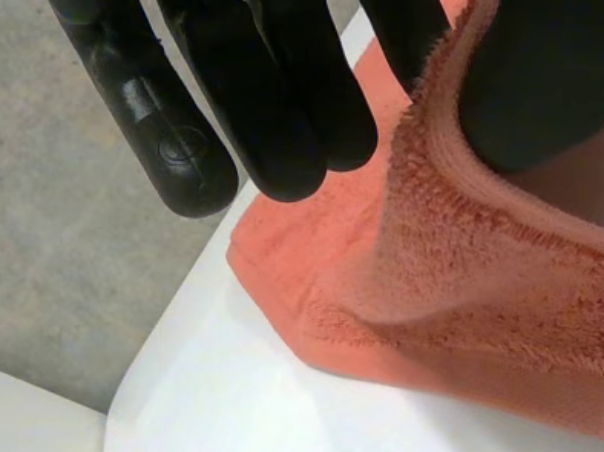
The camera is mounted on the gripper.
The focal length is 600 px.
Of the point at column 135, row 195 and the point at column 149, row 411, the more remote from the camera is the point at column 135, row 195.
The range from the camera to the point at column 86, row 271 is sixty-three centimetres.
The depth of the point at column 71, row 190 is sixty-one centimetres.
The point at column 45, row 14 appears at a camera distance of fifty-eight centimetres.
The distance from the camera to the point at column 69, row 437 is fifty-seven centimetres.
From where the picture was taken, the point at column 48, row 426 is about fifty-seven centimetres away.
